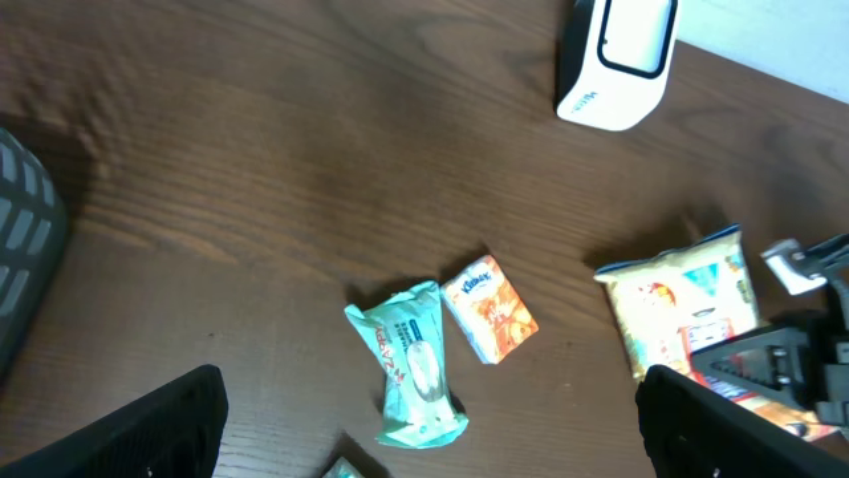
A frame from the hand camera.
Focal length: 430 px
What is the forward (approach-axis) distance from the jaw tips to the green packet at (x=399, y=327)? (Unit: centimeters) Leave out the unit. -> 18.4
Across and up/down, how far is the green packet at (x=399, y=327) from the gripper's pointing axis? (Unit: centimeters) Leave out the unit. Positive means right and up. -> -2.0, -12.4
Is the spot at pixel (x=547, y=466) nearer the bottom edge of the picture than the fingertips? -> yes
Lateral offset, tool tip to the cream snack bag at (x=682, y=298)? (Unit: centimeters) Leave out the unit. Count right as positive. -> 22.0
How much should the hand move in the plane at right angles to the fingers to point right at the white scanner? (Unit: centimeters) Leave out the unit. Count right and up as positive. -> 16.9, 6.0
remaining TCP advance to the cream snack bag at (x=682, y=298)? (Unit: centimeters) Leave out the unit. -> 24.0
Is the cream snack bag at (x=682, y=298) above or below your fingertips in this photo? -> above
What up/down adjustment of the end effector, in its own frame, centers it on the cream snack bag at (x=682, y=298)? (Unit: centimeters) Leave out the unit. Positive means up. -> -13.6
